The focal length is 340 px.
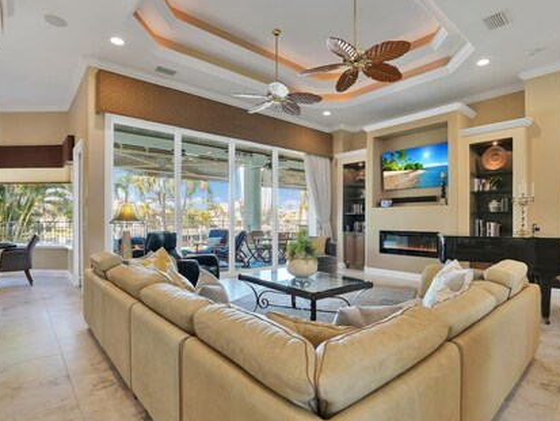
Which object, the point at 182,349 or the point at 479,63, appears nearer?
the point at 182,349

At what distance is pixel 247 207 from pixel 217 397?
5.70 metres

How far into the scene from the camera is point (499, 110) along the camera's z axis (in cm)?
571

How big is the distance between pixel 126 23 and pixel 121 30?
0.59 ft

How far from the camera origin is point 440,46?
184 inches

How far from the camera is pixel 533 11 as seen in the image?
3601mm

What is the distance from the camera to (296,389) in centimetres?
94

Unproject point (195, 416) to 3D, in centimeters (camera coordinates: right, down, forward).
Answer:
(-33, 82, 135)

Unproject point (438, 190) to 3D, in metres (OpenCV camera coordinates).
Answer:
(2.95, -0.35, 6.20)

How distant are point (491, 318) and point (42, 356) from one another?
3.36 m

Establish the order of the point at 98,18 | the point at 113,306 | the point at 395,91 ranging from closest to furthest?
the point at 113,306
the point at 98,18
the point at 395,91

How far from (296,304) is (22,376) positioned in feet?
9.08

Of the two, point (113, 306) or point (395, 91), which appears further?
point (395, 91)

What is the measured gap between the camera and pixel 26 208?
7.27 meters

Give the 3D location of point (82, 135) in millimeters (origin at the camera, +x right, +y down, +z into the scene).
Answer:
(-2926, -1106, 5284)

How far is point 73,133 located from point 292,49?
3.99m

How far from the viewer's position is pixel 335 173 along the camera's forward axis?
8157mm

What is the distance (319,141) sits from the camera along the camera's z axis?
7935 millimetres

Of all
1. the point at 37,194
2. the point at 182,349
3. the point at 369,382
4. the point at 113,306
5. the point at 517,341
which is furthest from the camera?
the point at 37,194

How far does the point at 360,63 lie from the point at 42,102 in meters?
6.24

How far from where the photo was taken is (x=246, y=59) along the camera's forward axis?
5.26 metres

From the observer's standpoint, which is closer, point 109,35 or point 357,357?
point 357,357

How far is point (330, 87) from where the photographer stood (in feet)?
20.9
